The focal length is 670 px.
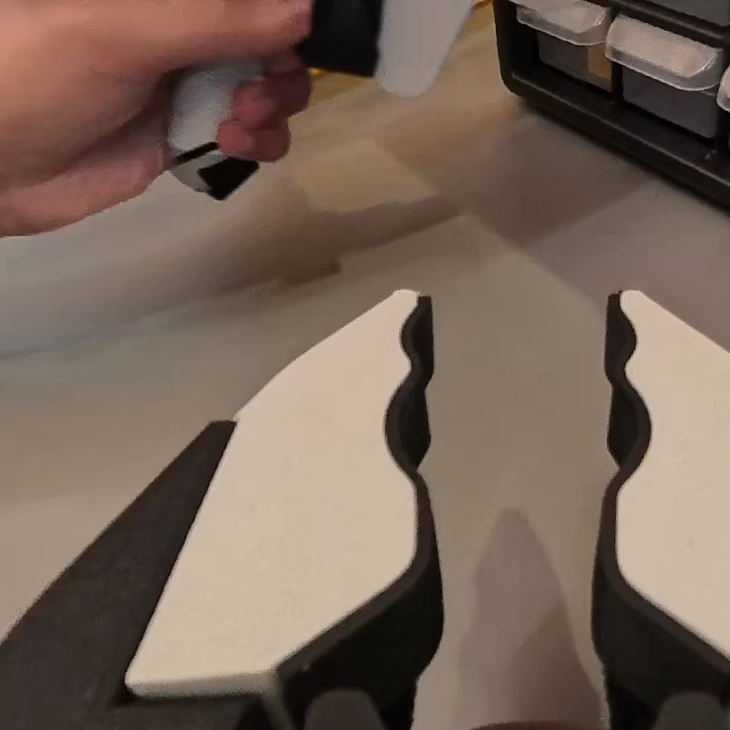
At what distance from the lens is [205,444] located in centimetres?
9.6

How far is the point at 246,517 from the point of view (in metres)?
0.084

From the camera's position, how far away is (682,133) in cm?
26.1

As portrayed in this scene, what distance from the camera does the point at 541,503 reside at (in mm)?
193

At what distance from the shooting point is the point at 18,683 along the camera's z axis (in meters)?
0.071

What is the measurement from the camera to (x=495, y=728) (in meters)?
0.159

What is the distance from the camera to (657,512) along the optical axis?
7.3 centimetres

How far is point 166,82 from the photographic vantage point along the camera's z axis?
256 mm
